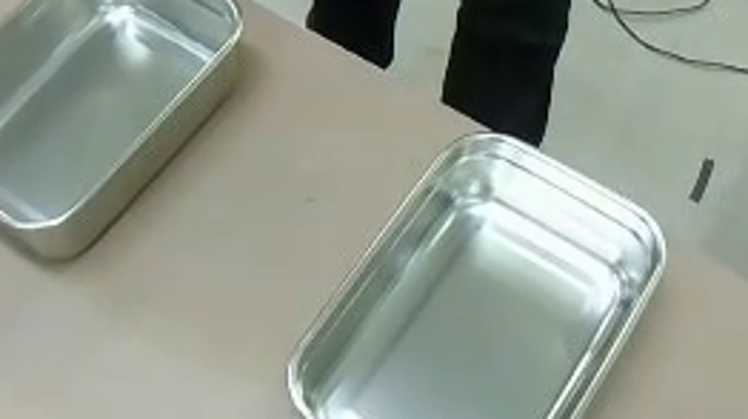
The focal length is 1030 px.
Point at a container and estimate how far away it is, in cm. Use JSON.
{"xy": [472, 334], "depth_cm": 52.0}
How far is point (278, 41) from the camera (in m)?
0.628
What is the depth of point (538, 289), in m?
0.530
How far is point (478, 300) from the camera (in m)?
0.529
